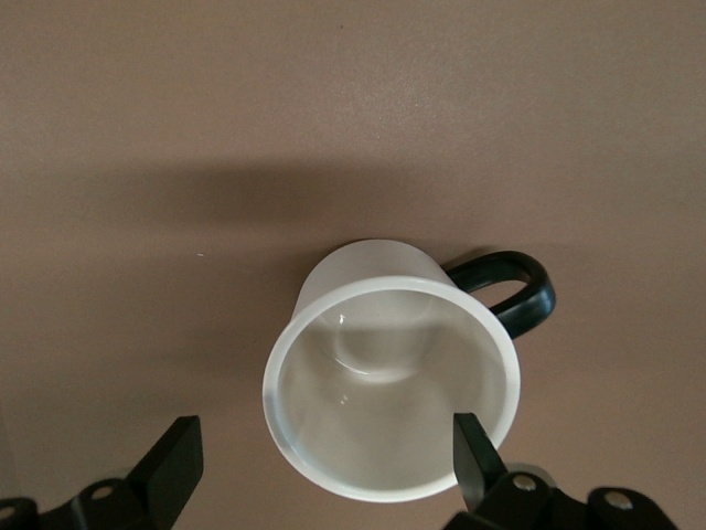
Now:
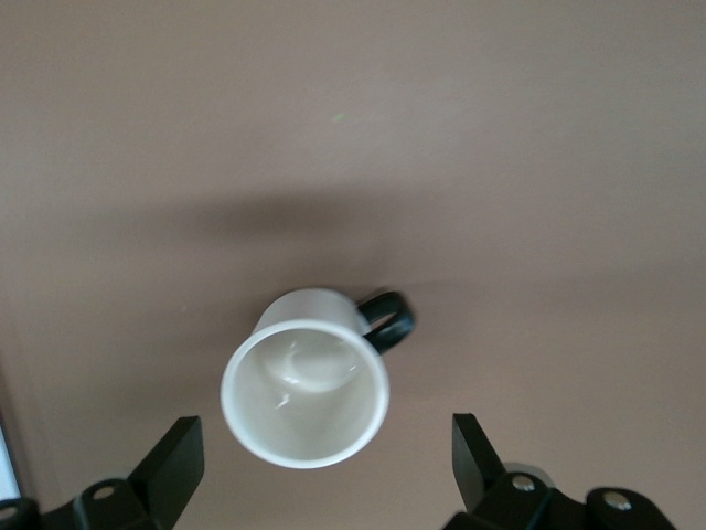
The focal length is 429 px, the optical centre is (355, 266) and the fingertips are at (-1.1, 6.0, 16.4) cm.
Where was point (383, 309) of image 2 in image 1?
[490, 276]
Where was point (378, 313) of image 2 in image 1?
[481, 281]
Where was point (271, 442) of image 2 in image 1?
[329, 460]
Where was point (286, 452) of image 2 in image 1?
[348, 477]
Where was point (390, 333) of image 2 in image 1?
[523, 311]
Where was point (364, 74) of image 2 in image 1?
out of view
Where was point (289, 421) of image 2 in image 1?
[350, 432]
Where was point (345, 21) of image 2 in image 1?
out of view
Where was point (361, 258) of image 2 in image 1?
[455, 205]
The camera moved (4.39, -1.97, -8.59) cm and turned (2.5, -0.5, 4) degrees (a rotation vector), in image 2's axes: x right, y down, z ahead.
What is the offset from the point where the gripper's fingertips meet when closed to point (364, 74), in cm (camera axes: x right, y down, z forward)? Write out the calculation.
In image 1: out of view, so can't triangulate
Depth ~ 28.4 cm
Right of the camera = (x - centre x) * depth / focal length = (364 - 355) * 28.4 / 429 = 0.6 cm
Down from the camera = (y - centre y) * depth / focal length = (74 - 266) * 28.4 / 429 = -12.7 cm
From the fingertips = (right, down, depth) - fingertips = (0.6, -12.7, 28.4) - (-1.1, 6.0, 16.4) = (1.7, -18.7, 12.0) cm
Between the fingers? no
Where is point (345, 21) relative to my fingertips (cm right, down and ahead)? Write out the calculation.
In image 1: out of view, so can't triangulate
Depth ~ 27.6 cm
Right of the camera ~ -0.7 cm
Down from the camera ~ -16.0 cm
From the fingertips = (right, down, depth) - fingertips = (-0.7, -16.0, 27.6) - (-1.1, 6.0, 16.4) = (0.4, -22.0, 11.2) cm
Between the fingers? no
